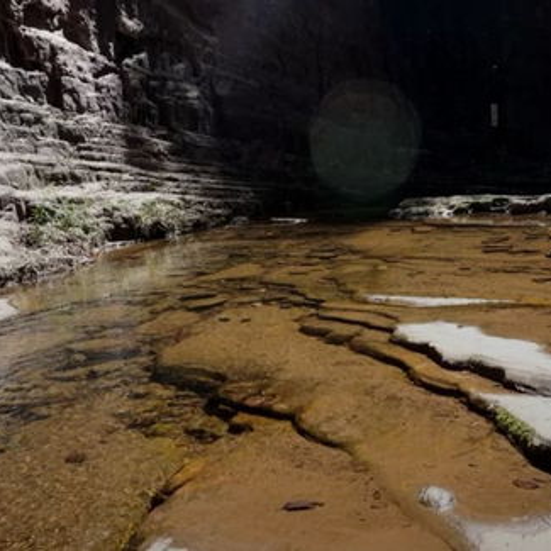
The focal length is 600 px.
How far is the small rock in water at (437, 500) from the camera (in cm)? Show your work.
Edges: (419, 493), (455, 504)
True span: about 13.9 cm
Span in pixels = sqrt((455 - 419)^2 + (504 - 493)^2) = 38 px
Depth = focal length * true span / span in pixels = 600 * 13.9 / 38 = 219.5 cm
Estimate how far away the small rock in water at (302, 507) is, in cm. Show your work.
Edges: (281, 507), (324, 504)
True span: about 16.2 cm
Span in pixels = sqrt((324 - 281)^2 + (507 - 504)^2) = 43 px
Depth = focal length * true span / span in pixels = 600 * 16.2 / 43 = 226.0 cm
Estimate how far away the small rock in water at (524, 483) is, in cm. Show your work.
Edges: (512, 482), (540, 486)
True span: about 10.9 cm
Span in pixels = sqrt((540 - 512)^2 + (486 - 482)^2) = 28 px
Depth = focal length * true span / span in pixels = 600 * 10.9 / 28 = 233.6 cm
